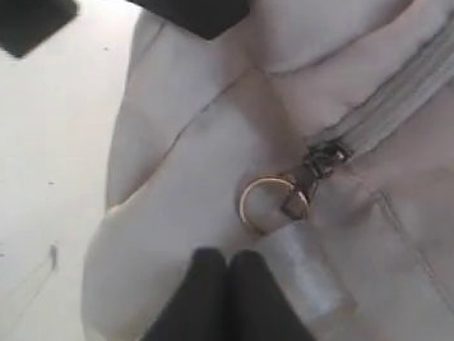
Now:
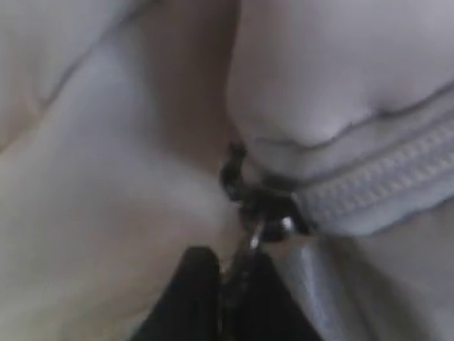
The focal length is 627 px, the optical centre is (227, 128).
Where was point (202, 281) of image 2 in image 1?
on the gripper
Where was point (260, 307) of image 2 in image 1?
on the gripper
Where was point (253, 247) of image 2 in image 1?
moved
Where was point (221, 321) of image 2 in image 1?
on the gripper
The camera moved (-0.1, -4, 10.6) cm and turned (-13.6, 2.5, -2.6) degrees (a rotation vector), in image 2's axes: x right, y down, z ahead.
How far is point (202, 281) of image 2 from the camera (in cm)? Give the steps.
Match in image 1: it moves with the camera, so can't triangulate
Depth ≈ 10.0 cm
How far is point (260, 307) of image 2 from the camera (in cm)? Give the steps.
Match in image 1: it moves with the camera, so can't triangulate
Depth ≈ 9.4 cm
